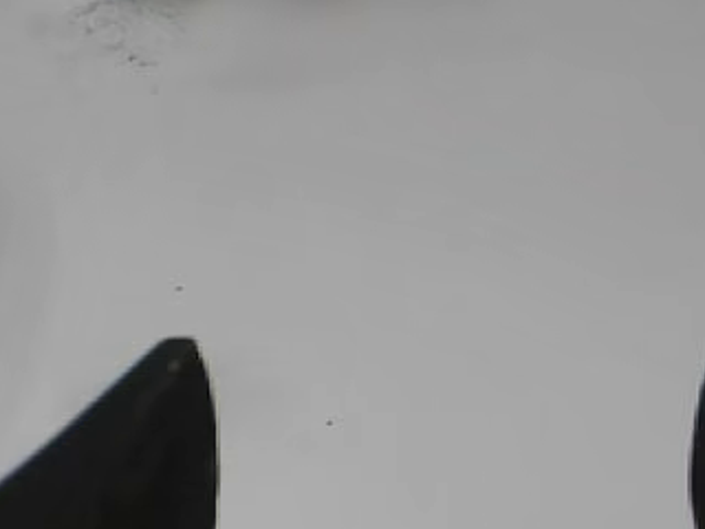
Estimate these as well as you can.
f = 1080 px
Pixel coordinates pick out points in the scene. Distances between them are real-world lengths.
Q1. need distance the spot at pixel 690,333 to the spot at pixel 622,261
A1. 3.6 cm

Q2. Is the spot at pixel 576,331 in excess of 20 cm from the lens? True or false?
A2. True

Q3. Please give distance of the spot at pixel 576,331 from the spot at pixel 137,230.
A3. 16.3 cm

